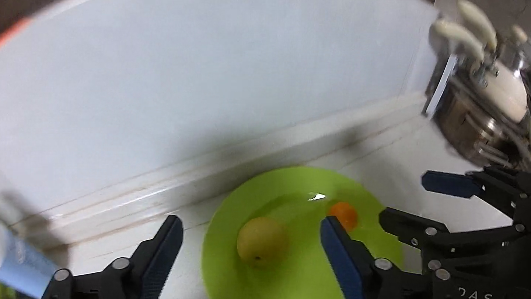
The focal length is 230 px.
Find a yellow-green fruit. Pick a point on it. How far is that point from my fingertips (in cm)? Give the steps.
Where the fingertips would meet: pixel (251, 218), depth ≈ 13.1 cm
Yellow-green fruit: pixel (261, 242), depth ≈ 19.1 cm
Forward = object depth - fingertip depth = 19.1 - 13.1 = 6.0 cm
Right of the fingertips ≈ 0.9 cm
Down from the fingertips ≈ 3.8 cm
Distance = sqrt(forward^2 + right^2 + down^2) = sqrt(6.0^2 + 0.9^2 + 3.8^2) = 7.2 cm
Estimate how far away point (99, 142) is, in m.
0.173
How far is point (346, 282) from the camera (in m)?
0.076
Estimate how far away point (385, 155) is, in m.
0.328
